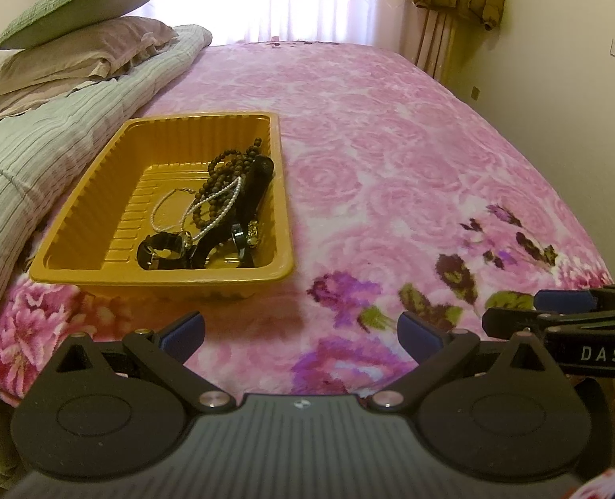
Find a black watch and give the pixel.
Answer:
(161, 251)

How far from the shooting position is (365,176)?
1.195 feet

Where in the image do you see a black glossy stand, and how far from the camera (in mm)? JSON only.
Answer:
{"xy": [254, 181], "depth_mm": 243}

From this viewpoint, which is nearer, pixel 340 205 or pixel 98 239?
pixel 98 239

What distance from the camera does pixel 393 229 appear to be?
297 mm

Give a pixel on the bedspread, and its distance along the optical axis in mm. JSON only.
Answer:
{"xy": [388, 149], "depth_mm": 422}

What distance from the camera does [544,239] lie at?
0.30 m

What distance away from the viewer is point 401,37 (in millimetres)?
1521

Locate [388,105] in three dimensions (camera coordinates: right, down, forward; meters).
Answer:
(0.179, -0.313, 0.575)

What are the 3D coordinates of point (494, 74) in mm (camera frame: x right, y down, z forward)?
(1203, -1107, 1369)

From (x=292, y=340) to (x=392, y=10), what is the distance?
6.657ft

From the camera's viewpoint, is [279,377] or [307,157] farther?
[307,157]

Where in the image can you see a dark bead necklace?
[226,169]

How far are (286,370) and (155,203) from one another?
0.23 metres

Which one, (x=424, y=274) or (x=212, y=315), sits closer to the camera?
(x=212, y=315)

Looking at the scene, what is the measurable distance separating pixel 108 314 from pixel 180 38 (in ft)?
3.25

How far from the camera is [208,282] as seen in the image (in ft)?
0.56

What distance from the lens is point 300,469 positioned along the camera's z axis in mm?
43

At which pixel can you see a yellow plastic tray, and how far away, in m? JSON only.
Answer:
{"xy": [87, 212], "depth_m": 0.222}

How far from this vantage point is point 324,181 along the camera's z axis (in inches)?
13.72

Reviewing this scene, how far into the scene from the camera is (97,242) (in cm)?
23.4

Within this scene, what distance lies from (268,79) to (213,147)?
0.46 meters
